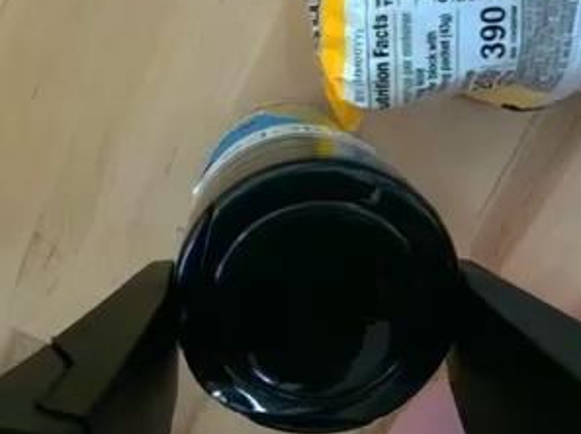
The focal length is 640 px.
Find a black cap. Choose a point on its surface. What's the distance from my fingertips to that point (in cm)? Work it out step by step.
Where the fingertips would meet: pixel (314, 287), depth: about 11.0 cm
Black cap: pixel (313, 294), depth: about 9.1 cm
Forward = object depth - fingertip depth = 9.1 - 11.0 = -1.9 cm
Right of the fingertips: about -0.2 cm
Down from the fingertips: about -0.2 cm
Total distance = sqrt(forward^2 + right^2 + down^2) = sqrt((-1.9)^2 + (-0.2)^2 + (-0.2)^2) = 1.9 cm
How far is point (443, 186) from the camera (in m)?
0.203
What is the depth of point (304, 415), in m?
0.094
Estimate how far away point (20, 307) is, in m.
0.214
